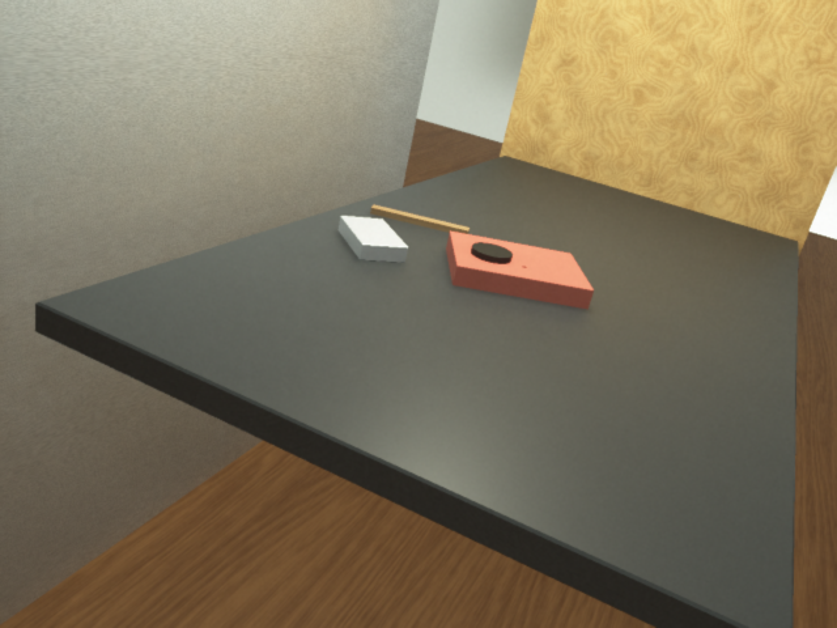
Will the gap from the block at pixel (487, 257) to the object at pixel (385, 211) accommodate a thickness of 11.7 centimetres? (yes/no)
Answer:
no
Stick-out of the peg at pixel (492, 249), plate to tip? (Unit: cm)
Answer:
0.8 centimetres
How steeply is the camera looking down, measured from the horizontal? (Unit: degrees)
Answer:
23 degrees
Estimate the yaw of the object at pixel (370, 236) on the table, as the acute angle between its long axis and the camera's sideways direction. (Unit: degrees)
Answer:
70 degrees
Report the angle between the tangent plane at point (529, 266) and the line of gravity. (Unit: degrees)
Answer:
90 degrees
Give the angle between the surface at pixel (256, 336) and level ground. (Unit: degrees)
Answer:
0 degrees
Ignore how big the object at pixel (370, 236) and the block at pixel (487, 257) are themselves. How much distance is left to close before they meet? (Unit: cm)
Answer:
5.5 centimetres
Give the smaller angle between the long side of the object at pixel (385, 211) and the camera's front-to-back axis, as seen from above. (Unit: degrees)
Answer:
86 degrees
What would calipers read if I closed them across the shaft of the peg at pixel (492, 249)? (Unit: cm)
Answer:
5.1 centimetres
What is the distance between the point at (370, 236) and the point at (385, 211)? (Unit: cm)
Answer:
16.1 centimetres
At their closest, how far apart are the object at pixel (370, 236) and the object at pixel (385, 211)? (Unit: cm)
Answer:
7.9 centimetres
